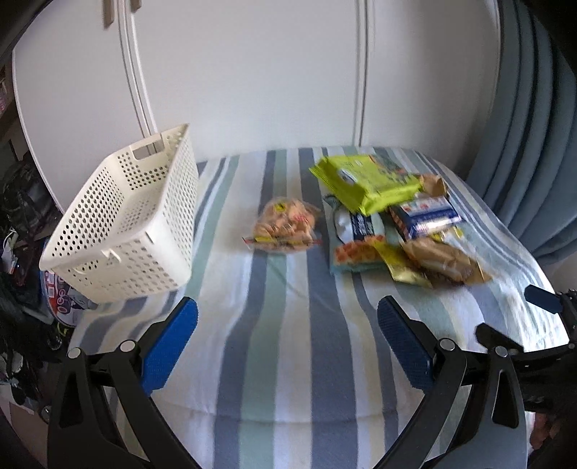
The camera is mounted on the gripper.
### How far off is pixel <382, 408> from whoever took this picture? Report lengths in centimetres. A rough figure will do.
The camera is 11 centimetres from pixel <382, 408>.

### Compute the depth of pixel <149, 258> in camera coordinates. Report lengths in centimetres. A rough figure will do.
17 centimetres.

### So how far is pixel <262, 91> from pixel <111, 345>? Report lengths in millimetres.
Around 444 millimetres, point to point.

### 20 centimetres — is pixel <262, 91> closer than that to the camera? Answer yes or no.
No

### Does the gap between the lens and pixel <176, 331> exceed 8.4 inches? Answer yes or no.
No

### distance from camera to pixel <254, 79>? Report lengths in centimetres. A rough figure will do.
That's 33 centimetres.

